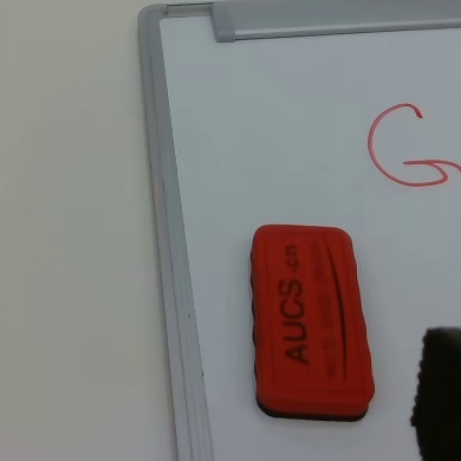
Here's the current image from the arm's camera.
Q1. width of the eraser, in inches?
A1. 2.2

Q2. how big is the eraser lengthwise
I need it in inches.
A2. 4.3

